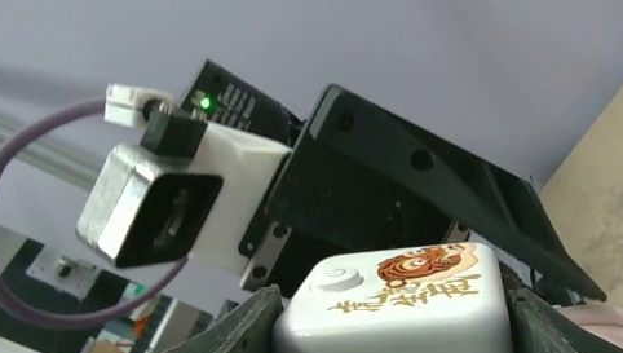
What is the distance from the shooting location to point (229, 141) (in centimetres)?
23.0

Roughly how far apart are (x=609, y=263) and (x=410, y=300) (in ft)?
1.65

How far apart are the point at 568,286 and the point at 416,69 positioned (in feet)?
1.88

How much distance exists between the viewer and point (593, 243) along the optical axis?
574mm

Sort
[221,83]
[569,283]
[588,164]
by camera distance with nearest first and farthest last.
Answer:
[569,283]
[221,83]
[588,164]

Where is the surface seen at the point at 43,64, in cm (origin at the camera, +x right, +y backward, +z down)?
(-35.2, -81.2, -15.0)

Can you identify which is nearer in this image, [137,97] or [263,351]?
[263,351]

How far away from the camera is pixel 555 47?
2.228 feet

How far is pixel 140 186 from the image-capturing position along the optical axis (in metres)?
0.21

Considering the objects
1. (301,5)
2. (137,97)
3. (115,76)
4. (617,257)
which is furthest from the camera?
(115,76)

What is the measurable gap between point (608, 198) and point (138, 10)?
61.8 cm

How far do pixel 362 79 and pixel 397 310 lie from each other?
0.65m

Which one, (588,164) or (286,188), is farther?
(588,164)

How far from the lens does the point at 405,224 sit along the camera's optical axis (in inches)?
8.80

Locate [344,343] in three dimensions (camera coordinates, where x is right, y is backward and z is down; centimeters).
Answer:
(0.7, -12.2, 3.6)

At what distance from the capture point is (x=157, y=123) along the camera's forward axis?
0.698ft

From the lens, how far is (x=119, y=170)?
0.700 feet

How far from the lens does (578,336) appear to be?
86mm

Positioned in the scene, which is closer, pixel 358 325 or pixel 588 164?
pixel 358 325

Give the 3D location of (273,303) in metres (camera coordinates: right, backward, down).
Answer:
(-0.008, -0.127, 0.028)

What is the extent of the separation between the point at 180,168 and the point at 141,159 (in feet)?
0.04

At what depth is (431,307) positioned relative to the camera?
0.12 m

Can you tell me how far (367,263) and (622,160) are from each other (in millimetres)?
556
